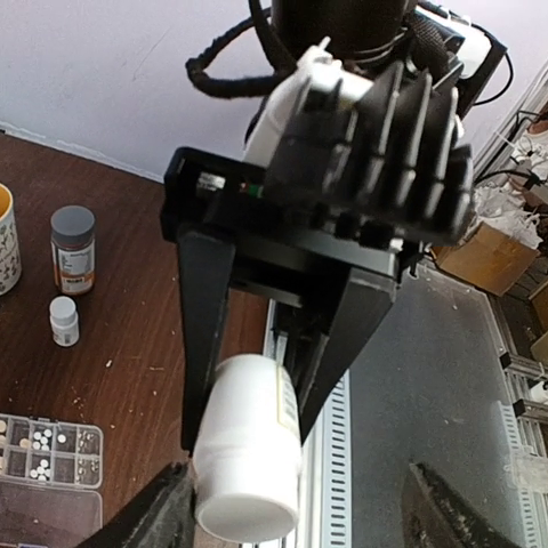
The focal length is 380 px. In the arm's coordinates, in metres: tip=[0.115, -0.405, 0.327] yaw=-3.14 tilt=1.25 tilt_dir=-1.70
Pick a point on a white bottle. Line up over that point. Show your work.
White bottle: at (63, 313)
Going straight down, the gripper lands at: (300, 484)
Gap right in the image ≈ -0.171 m
Gap up in the image ≈ 0.202 m
Image right, in the arm's axes = (cos(yaw), sin(yaw)) = (cos(-3.14), sin(-3.14)) = (-1.000, -0.002)
Image up, in the arm's axes = (-sin(yaw), cos(yaw)) = (0.002, -1.000)
Move = gap right × image right + gap up × image up = -0.171 × (-1.000, -0.002) + 0.202 × (0.002, -1.000) = (0.171, -0.202) m
New position = tip + move = (0.115, -0.405) + (0.171, -0.202) = (0.286, -0.607) m
Length of the move = √(0.171² + (-0.202)²) = 0.265 m
Lined up before moving (within 0.02 m)? 0.265 ≥ 0.02, so no
